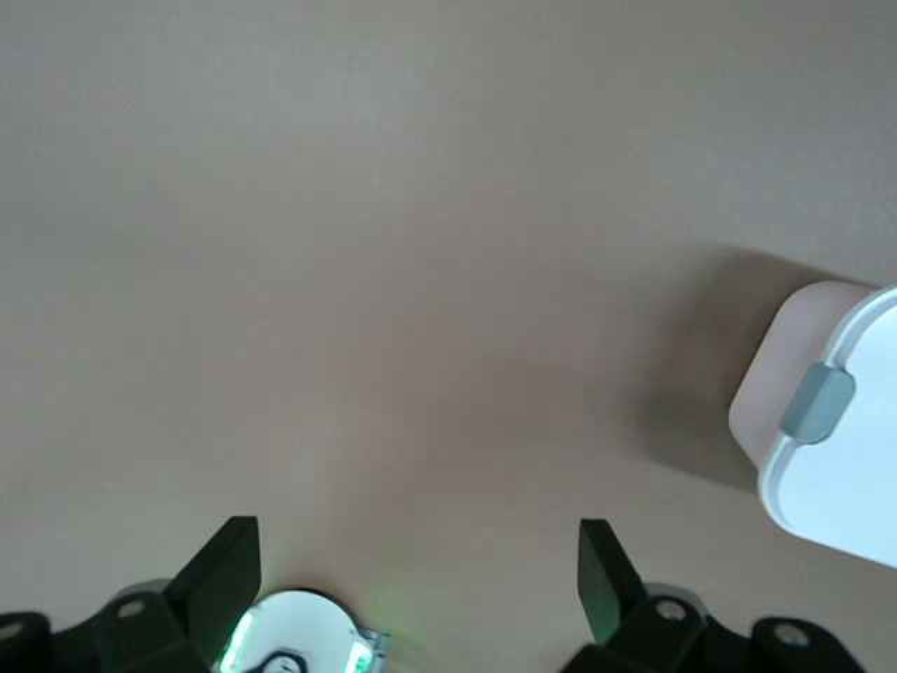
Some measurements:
From the wrist camera, does the lid at 830,468 show up left or right of the gripper? Tell me briefly.

Right, I think.

Does the TCP fall short of the lid at 830,468 after 100 mm along its heading?

Yes.

